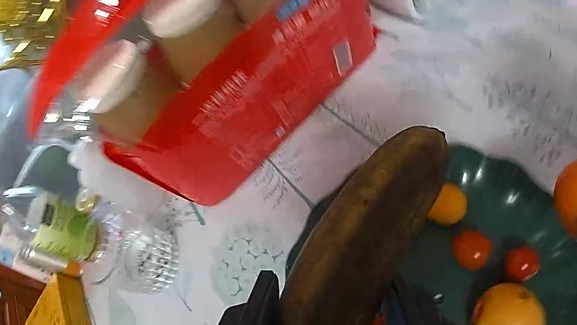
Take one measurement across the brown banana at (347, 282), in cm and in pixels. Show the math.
Real size ≈ 3.2 cm
Edges: (294, 264), (384, 295)
Size in pixels = sqrt((384 - 294)^2 + (295 - 264)^2) = 95 px
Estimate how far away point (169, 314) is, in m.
0.297
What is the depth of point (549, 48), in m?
0.276
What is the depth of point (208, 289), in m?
0.294
